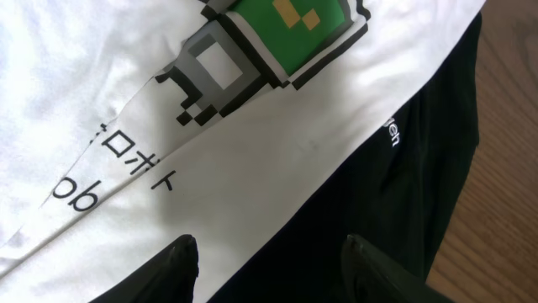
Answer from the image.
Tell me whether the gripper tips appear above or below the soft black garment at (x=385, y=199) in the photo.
below

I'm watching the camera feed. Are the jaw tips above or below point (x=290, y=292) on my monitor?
above

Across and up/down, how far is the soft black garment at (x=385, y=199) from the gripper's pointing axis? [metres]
0.076 to the right; 0.035 down

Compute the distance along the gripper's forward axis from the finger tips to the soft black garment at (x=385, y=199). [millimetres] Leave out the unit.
77

